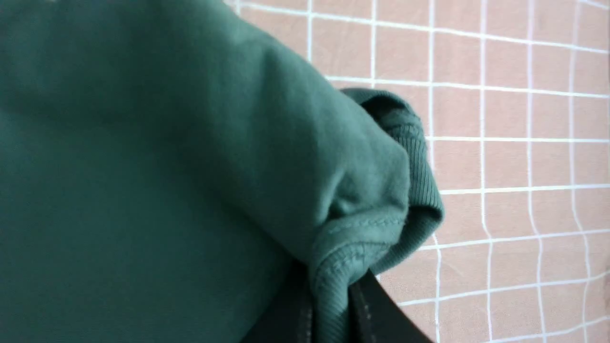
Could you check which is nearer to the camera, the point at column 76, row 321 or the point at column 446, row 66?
the point at column 76, row 321

